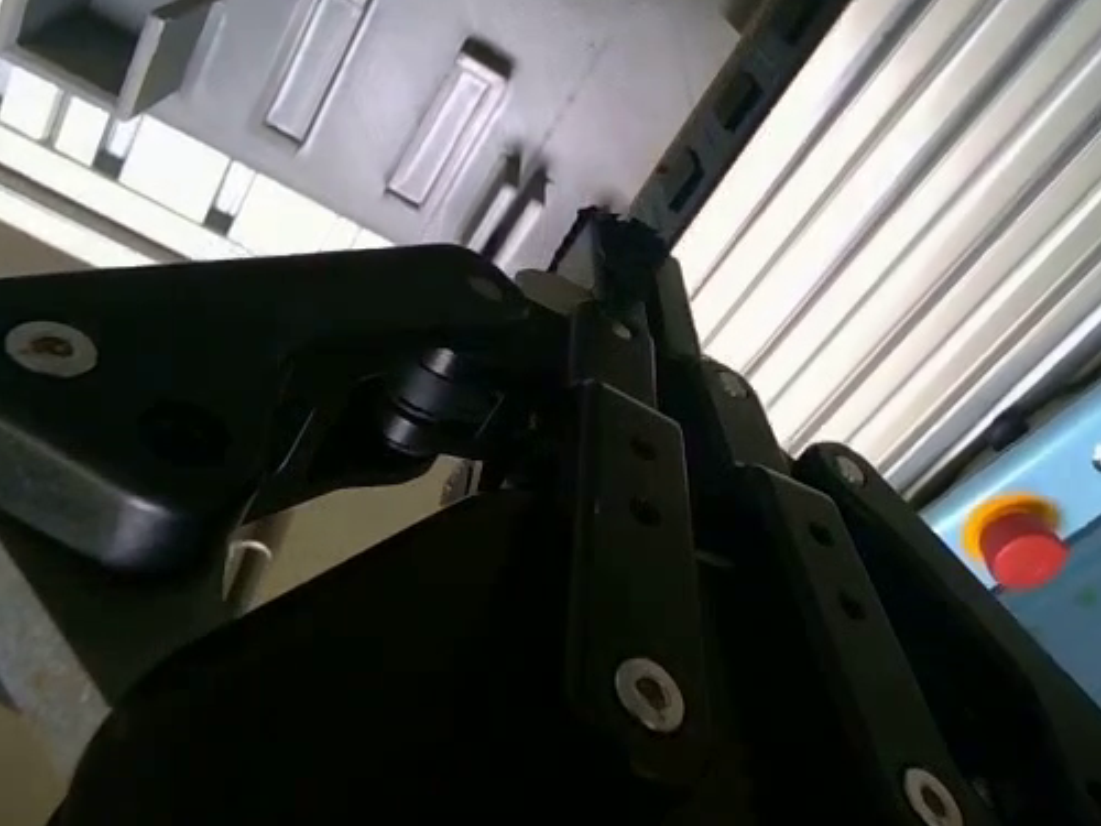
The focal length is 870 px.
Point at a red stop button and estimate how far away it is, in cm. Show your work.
Location: (1022, 551)
Opposite edges: (1007, 516), (1041, 585)
Span in pixels = sqrt((1041 - 1007)^2 + (585 - 516)^2) = 77 px
True span ≈ 3.0 cm
Depth = focal length * true span / span in pixels = 870 * 3.0 / 77 = 33.9 cm
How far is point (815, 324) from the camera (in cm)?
33.2
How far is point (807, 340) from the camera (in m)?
0.335
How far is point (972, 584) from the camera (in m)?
0.101
